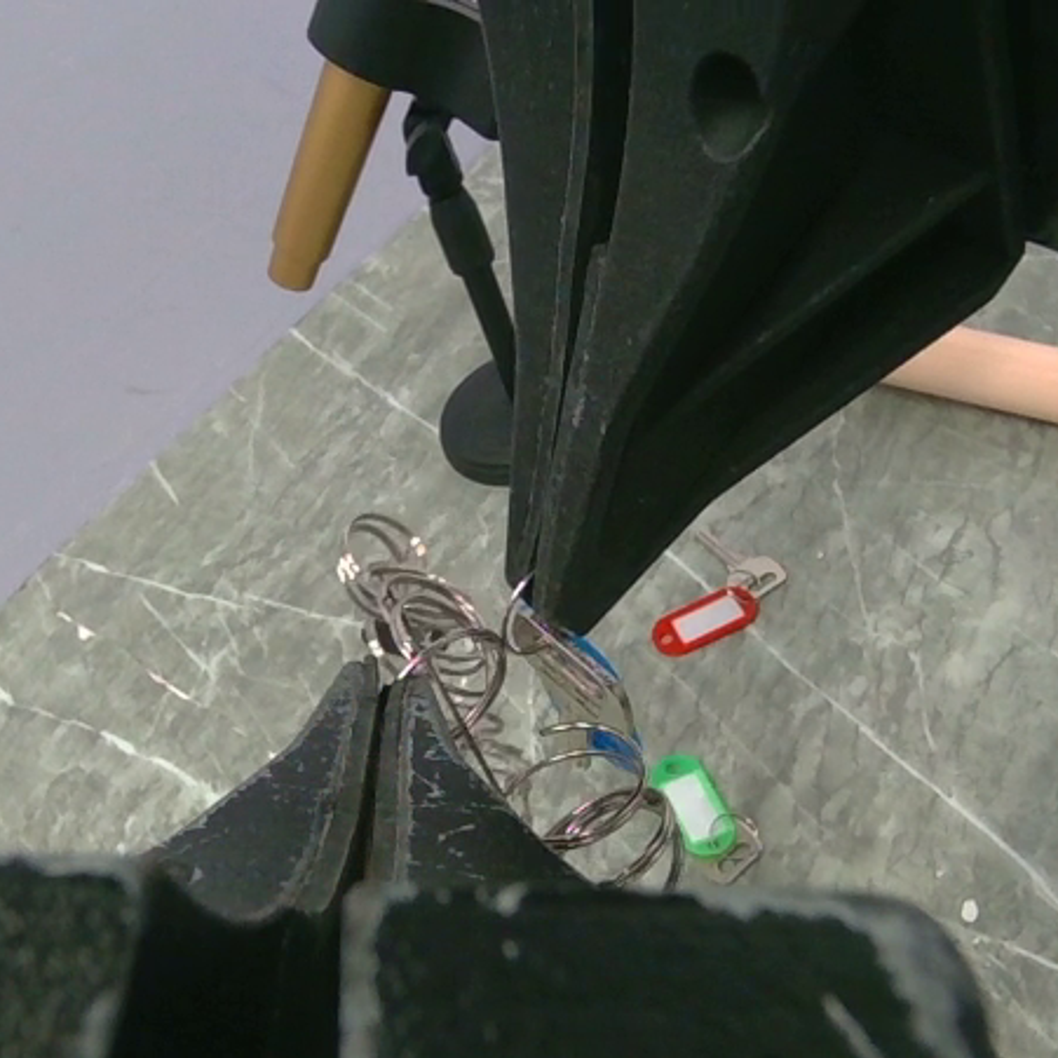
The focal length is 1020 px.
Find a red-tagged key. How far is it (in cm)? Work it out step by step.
Pixel: (723, 611)
Edge pixels: (654, 644), (754, 598)
Apparent size = √((754 - 654)² + (644 - 598)²) = 110 px
Actual size ≈ 4.9 cm
Depth = focal length × actual size / apparent size = 1020 × 4.9 / 110 = 45.4 cm
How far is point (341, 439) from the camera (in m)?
0.654
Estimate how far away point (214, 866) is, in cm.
7.8
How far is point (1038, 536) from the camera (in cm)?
43.0
